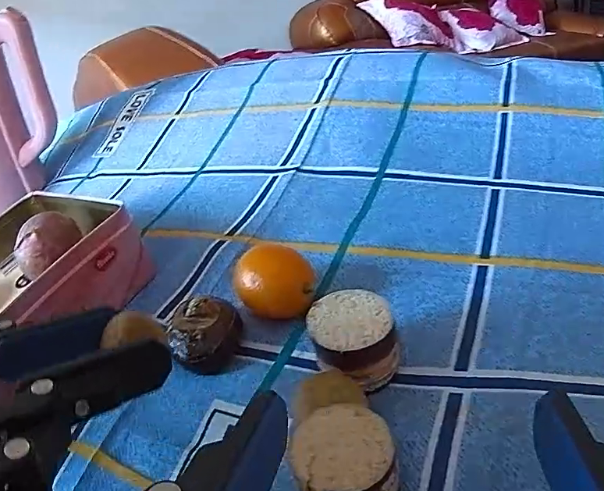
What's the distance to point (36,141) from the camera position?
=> about 44.3 centimeters
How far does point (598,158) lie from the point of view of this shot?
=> about 27.5 centimeters
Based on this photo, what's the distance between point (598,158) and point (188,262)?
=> about 27.6 centimeters
